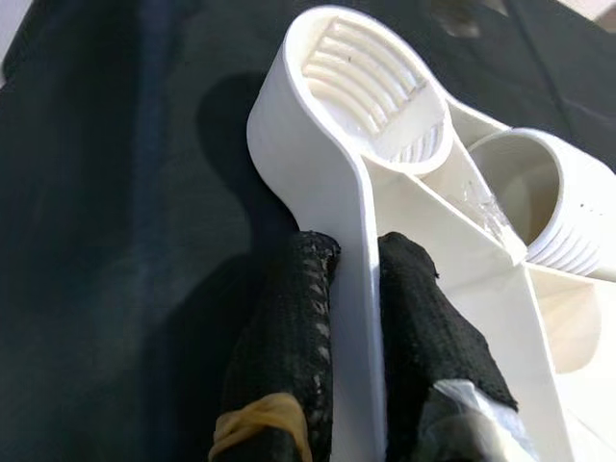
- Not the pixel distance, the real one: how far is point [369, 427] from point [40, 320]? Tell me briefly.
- I'd say 7.4 centimeters.
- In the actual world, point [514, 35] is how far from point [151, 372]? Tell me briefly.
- My estimate is 31.9 centimeters.
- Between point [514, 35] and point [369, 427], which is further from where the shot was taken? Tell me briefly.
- My answer is point [514, 35].
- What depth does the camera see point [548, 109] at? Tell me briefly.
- Close to 25.8 centimeters.
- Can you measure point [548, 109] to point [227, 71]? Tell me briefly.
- roughly 22.5 centimeters
